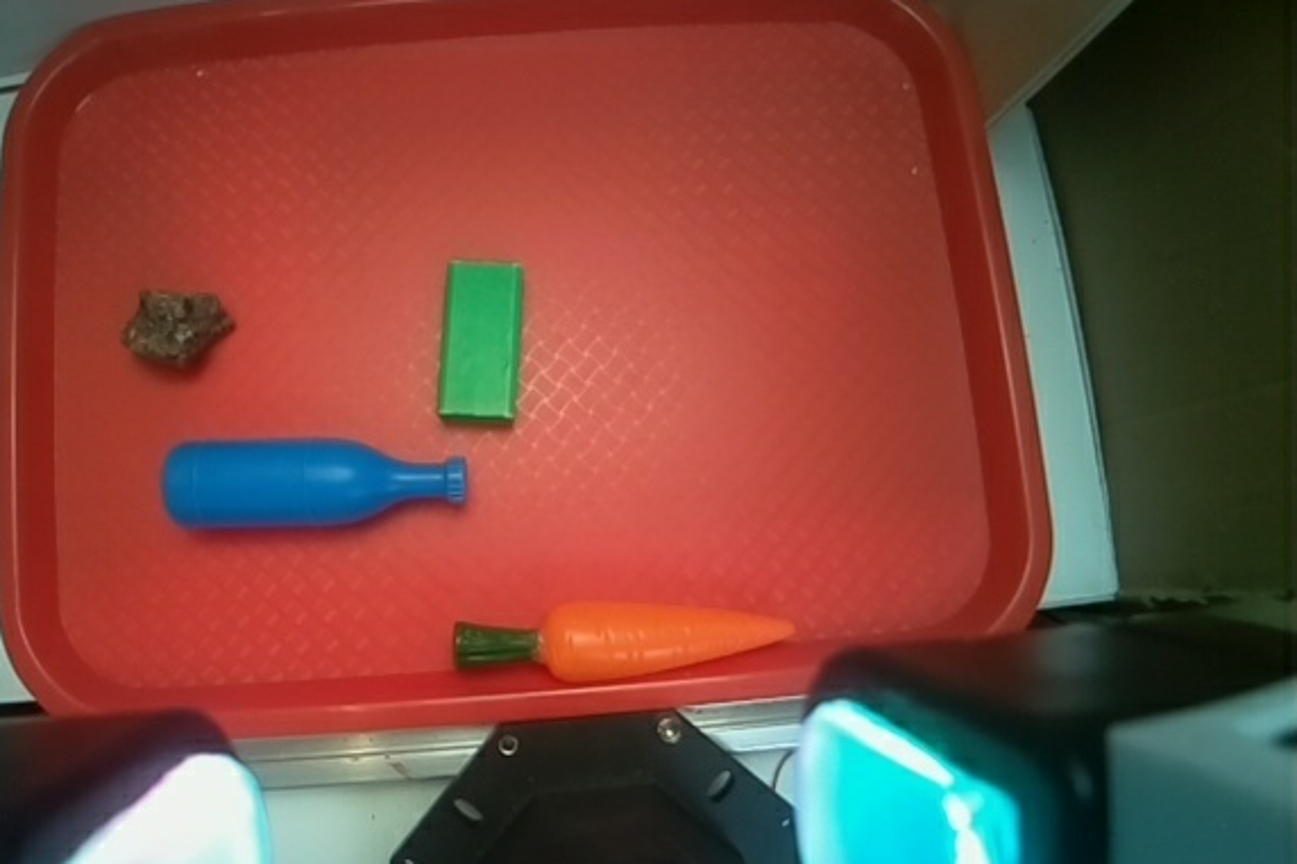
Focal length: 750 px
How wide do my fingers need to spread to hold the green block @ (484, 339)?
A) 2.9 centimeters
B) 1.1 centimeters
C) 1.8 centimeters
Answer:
A
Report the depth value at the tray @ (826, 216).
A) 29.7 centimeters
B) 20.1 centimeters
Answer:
A
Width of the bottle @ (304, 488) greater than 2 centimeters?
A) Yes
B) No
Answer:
A
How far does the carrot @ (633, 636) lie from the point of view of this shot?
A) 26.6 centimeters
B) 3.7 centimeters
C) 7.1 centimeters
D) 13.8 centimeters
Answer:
A
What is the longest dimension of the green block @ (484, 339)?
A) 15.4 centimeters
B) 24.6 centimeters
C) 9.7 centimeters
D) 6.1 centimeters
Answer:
D
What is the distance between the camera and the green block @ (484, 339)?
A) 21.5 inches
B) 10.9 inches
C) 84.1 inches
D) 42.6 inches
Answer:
B
